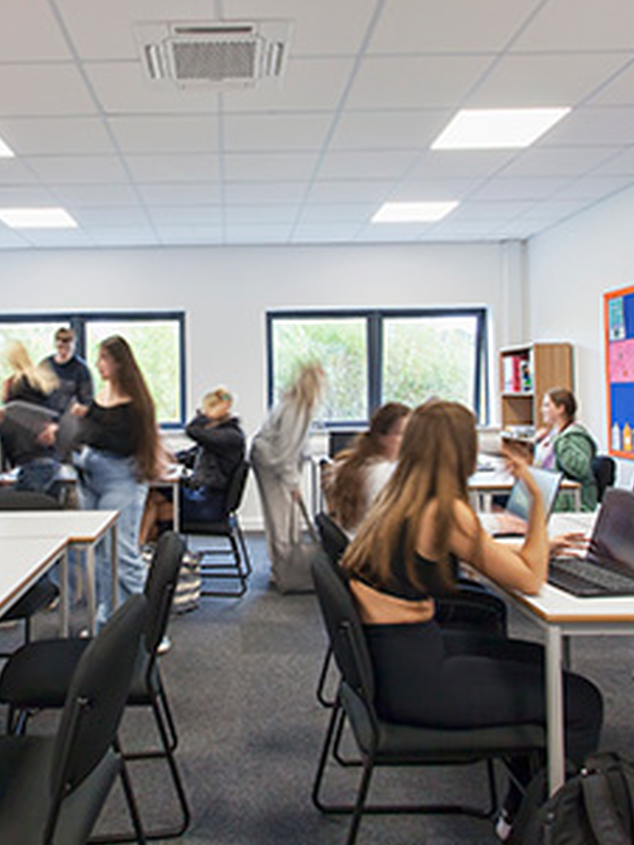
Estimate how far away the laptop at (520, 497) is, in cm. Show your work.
Edge pixels: (551, 470), (502, 536)
True size ≈ 29.6 cm
Size in pixels = sqrt((551 - 502)^2 + (536 - 470)^2) = 82 px
Focal length ≈ 700 px
Depth = focal length * true size / size in pixels = 700 * 29.6 / 82 = 252.7 cm
